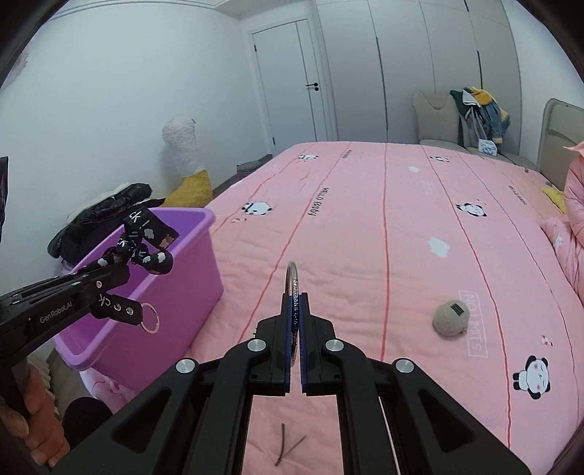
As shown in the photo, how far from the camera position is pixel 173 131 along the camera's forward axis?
1.357 meters

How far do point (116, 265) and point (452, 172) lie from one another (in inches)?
48.25

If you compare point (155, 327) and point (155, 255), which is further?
point (155, 327)

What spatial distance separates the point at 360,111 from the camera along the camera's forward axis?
1856 mm

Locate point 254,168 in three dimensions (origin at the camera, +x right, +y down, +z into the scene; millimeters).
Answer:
(-376, -797, 2086)

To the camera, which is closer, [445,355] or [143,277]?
[445,355]

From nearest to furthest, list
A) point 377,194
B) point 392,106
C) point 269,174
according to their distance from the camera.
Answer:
point 377,194 < point 269,174 < point 392,106

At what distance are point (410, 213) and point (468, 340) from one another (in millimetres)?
436

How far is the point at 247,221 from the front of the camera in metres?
0.705

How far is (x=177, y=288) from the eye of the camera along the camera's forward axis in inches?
12.77

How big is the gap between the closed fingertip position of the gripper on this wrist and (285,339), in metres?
0.042

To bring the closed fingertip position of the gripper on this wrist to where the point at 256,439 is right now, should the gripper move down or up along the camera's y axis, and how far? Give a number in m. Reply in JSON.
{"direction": "down", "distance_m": 0.233}

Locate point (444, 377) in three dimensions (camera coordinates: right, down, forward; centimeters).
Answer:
(23.7, 20.1, 25.0)

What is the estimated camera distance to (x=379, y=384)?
0.065 m

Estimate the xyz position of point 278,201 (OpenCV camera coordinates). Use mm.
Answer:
(-53, -170, 786)

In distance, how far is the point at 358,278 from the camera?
1.501 ft

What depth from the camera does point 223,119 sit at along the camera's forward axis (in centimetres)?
222.5

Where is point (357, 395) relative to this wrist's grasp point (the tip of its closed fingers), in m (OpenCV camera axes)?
(0.018, 0.008, -0.074)

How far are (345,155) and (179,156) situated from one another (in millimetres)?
1258

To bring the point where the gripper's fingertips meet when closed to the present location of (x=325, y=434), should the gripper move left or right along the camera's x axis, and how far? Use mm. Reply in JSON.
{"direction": "right", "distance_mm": 43}

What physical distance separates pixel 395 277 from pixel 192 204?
5.115ft

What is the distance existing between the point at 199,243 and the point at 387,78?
2227 millimetres

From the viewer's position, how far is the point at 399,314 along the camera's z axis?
0.370 metres

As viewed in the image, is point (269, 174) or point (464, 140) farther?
point (464, 140)

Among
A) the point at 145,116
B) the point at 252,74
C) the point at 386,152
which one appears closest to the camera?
the point at 386,152

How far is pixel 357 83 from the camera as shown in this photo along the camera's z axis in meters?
1.677

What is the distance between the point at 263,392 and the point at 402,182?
3.030 feet
